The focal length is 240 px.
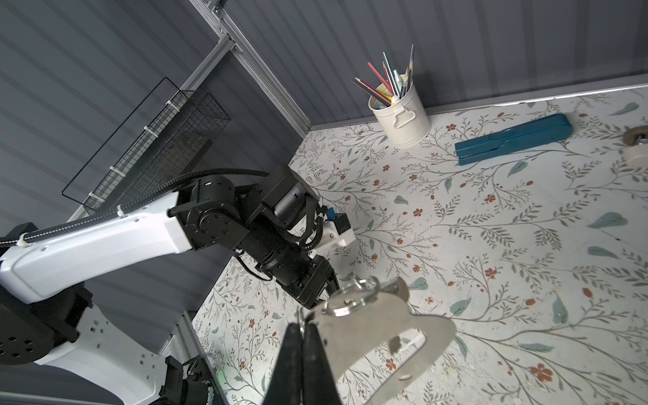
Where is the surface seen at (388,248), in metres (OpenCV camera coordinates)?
(0.115, 0.079, 0.456)

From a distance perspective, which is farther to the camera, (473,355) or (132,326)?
(132,326)

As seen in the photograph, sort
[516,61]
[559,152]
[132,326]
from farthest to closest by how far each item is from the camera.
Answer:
1. [132,326]
2. [516,61]
3. [559,152]

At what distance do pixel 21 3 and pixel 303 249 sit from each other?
74.1cm

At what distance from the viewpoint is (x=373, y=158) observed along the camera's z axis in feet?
1.998

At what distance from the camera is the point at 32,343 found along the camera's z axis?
0.248 meters

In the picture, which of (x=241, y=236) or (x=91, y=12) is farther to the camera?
(x=91, y=12)

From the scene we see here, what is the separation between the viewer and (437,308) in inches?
14.34

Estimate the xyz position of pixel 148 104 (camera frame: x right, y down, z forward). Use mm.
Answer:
(-467, -242, 597)

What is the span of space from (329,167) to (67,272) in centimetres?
56.8

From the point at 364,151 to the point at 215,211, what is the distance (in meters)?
0.461

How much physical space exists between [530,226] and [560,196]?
0.175 ft

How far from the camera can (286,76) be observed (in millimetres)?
779

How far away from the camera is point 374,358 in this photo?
14.67 inches

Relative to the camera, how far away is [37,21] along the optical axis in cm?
44.9

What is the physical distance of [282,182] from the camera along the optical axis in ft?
0.979

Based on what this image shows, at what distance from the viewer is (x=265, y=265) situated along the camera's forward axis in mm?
333

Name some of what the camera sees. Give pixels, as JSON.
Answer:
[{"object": "silver split ring", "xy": [347, 298]}]
